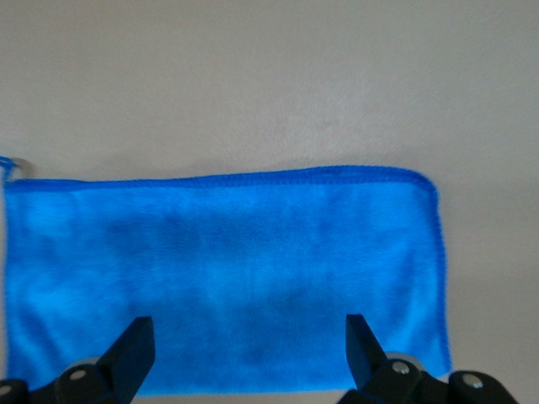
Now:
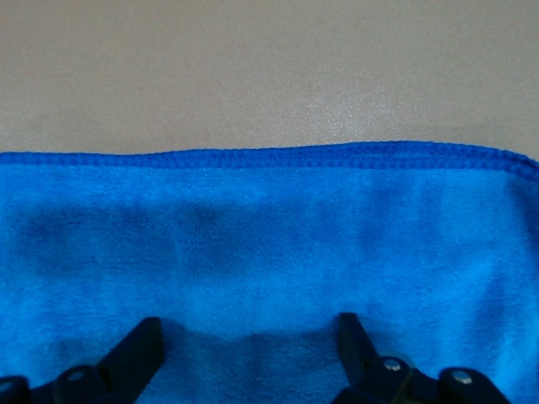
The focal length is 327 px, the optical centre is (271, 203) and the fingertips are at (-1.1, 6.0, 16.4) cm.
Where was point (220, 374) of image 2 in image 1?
[230, 317]
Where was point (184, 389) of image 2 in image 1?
[208, 328]
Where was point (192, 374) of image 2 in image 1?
[212, 318]
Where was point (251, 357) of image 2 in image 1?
[251, 306]
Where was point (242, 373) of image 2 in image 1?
[245, 317]
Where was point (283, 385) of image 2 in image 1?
[272, 324]
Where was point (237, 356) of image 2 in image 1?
[241, 306]
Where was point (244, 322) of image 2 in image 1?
[245, 284]
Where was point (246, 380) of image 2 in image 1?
[248, 322]
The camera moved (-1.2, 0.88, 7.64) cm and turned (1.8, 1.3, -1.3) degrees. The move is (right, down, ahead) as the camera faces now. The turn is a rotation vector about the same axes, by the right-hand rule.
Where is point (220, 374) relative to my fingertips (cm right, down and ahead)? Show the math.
In image 1: (230, 317)
Lens distortion: small
Without the rotation = (230, 317) rotated by (-1.8, -1.3, 1.3) degrees = (219, 328)
Shift in y = 328 - 374 = -46 px
Pixels from centre = 328 - 203 = 125 px
Depth = (focal length · move down - pixels from centre · move ahead) / shift = (327 · 0.88 - 125 · 7.64) / (-46) = (287.76 - 955) / (-46) = -667.24 / (-46) = 14.5 cm
Right of the camera = (x - centre x) · depth / focal length = (220 - 271) · 14.5 / 327 = -2.3 cm
Down from the camera = (y - centre y) · depth / focal length = (374 - 203) · 14.5 / 327 = 7.6 cm
From the fingertips = (right, down, depth) - fingertips = (-2.3, 7.6, 14.5) - (-1.1, 6.0, 16.4) = (-1.2, 1.6, -1.9) cm
Between the fingers? maybe
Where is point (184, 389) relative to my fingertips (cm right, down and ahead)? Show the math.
In image 1: (208, 328)
Lens distortion: small
Without the rotation = (208, 328) rotated by (-1.8, -1.3, 1.3) degrees = (196, 339)
Shift in y = 339 - 389 = -50 px
Pixels from centre = 339 - 203 = 136 px
Depth = (focal length · move down - pixels from centre · move ahead) / shift = (327 · 0.88 - 136 · 7.64) / (-50) = (287.76 - 1039.04) / (-50) = -751.28 / (-50) = 15.0 cm
Right of the camera = (x - centre x) · depth / focal length = (184 - 271) · 15.0 / 327 = -4.0 cm
Down from the camera = (y - centre y) · depth / focal length = (389 - 203) · 15.0 / 327 = 8.5 cm
From the fingertips = (right, down, depth) - fingertips = (-4.0, 8.5, 15.0) - (-1.1, 6.0, 16.4) = (-2.9, 2.5, -1.4) cm
Between the fingers? no
